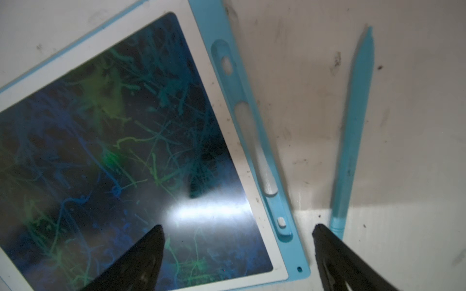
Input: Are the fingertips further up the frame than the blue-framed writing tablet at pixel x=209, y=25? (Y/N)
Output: N.
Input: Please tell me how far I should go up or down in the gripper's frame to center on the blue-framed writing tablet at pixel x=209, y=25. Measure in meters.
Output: Up by 0.101 meters.
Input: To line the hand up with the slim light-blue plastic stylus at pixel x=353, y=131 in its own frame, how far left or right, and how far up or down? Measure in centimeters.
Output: Right by 6.6 centimeters, up by 5.3 centimeters.
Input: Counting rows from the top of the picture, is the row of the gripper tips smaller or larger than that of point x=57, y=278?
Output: Smaller.
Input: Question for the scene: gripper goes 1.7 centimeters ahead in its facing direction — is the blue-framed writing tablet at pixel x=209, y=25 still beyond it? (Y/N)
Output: Y.
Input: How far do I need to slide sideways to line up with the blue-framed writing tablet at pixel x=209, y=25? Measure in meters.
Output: Left by 0.014 meters.
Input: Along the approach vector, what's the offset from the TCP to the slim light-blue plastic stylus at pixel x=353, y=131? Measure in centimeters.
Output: 2.2 centimeters.
